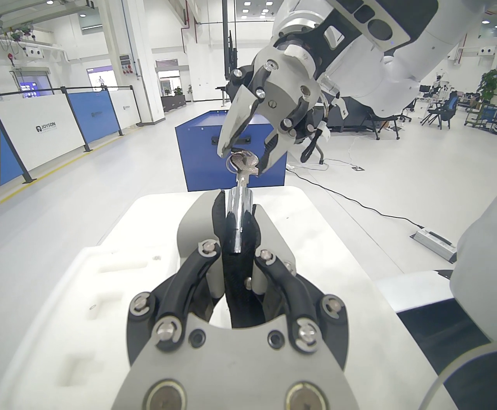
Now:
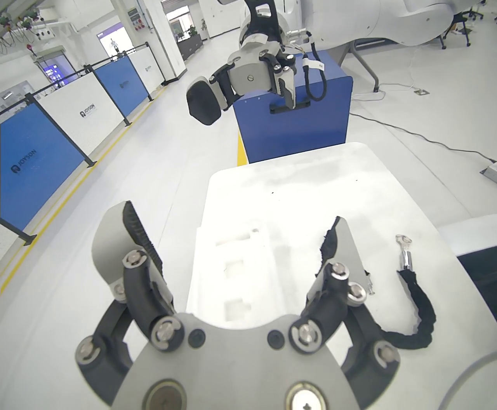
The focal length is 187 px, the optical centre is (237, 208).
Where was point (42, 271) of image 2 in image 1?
out of view
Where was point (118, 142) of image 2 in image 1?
[69, 164]
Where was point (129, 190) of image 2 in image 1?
[61, 212]
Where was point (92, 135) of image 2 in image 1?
[42, 152]
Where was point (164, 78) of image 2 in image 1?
[141, 120]
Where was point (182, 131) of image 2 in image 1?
[142, 166]
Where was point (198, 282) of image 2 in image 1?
[48, 319]
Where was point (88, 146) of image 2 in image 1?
[33, 161]
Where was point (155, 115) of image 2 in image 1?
[119, 148]
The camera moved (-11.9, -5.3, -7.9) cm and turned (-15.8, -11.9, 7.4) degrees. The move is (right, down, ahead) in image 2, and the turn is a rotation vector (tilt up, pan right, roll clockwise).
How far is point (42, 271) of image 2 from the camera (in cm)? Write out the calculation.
Match in image 1: out of view, so can't triangulate
Depth ≈ 159.4 cm
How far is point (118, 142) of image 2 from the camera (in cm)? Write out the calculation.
Match in image 1: (69, 164)
Lens distortion: too large to triangulate
Depth ≈ 328.8 cm
